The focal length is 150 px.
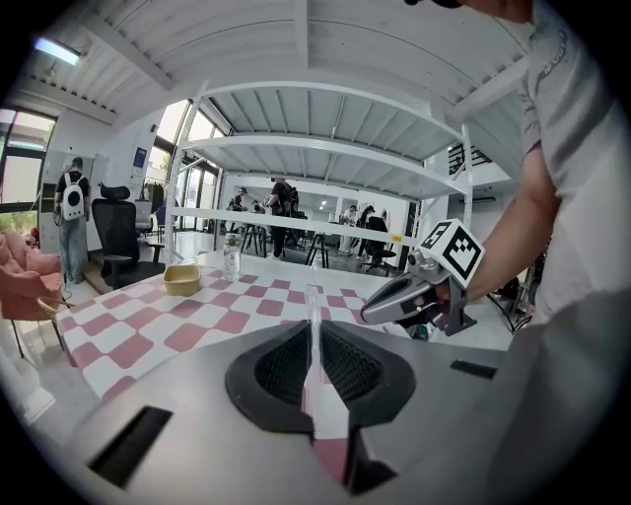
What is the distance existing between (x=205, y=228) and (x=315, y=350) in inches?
246.77

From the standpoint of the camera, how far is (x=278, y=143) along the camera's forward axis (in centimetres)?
65.8

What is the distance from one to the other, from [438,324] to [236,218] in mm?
850

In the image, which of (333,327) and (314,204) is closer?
(333,327)

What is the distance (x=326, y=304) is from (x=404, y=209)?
3.475 m

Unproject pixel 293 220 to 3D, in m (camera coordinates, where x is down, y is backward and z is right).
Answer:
(-0.149, -0.733, -0.107)

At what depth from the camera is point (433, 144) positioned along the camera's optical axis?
884 mm

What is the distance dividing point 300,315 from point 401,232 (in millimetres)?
3483

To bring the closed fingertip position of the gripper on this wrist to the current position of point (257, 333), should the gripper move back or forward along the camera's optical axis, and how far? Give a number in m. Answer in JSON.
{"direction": "back", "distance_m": 0.030}

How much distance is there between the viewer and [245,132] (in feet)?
3.765

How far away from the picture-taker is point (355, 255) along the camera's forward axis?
15.065ft

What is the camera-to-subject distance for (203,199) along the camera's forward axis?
15.770 ft

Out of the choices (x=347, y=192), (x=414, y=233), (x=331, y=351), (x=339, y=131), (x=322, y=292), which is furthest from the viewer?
(x=347, y=192)

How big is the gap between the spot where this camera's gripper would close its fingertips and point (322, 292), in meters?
0.454

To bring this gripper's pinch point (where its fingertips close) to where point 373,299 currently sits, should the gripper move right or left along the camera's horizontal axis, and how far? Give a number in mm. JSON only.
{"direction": "right", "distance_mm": 81}

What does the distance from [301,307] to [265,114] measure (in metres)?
1.384

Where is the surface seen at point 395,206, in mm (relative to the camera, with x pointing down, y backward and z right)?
(-1094, -3397, 2036)

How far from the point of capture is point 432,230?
209 millimetres

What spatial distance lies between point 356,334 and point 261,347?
54mm

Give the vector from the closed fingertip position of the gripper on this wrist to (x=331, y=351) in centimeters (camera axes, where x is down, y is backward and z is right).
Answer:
(1.4, 2.3, 0.3)

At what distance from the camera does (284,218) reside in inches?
28.76

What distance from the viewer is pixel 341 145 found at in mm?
668

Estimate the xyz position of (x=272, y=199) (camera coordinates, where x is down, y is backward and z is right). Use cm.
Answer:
(-84.4, -237.4, -70.2)

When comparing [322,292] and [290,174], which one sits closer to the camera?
[322,292]

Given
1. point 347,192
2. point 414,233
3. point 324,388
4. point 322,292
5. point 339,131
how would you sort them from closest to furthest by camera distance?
1. point 324,388
2. point 322,292
3. point 339,131
4. point 414,233
5. point 347,192

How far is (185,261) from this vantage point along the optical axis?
2.776ft

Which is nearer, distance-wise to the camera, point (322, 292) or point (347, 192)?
point (322, 292)
